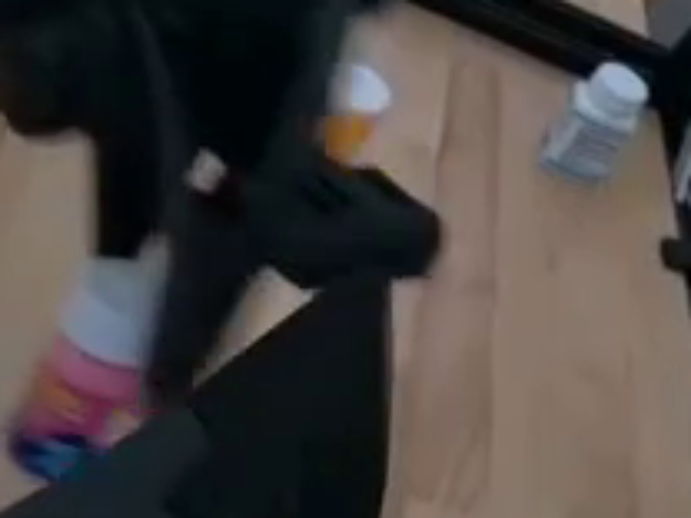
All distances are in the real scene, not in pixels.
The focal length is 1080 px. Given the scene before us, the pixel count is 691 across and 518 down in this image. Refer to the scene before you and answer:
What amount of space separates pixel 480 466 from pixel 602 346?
0.466 ft

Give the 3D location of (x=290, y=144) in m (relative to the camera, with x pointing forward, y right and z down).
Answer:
(0.294, -0.014, -0.031)

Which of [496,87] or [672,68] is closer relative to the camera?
[496,87]

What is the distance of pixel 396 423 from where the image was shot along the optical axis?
579mm

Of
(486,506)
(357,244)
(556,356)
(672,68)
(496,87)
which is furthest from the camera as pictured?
(672,68)

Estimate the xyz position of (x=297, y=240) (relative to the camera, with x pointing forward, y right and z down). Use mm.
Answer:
(291, -12, -5)

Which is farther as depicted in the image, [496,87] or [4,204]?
[496,87]

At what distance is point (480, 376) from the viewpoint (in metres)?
0.62

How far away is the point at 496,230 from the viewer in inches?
27.92

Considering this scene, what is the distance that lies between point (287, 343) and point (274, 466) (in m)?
0.02

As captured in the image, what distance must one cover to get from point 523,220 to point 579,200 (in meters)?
0.07

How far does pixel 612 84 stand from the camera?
2.399 ft

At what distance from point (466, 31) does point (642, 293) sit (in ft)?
0.88

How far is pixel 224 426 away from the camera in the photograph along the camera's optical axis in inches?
2.89

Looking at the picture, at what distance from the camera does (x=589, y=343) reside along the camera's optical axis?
67.5 centimetres

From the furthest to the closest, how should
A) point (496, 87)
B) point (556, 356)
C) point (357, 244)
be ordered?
point (496, 87)
point (556, 356)
point (357, 244)

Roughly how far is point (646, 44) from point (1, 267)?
595 millimetres

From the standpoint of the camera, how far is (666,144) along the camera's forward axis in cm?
86.0

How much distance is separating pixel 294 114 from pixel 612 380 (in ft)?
1.40

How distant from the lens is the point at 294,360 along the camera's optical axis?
84 mm

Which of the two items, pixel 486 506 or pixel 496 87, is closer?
pixel 486 506

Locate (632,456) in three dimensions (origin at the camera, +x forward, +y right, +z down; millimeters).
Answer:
(626, 168, 114)

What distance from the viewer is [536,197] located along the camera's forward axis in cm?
75.0
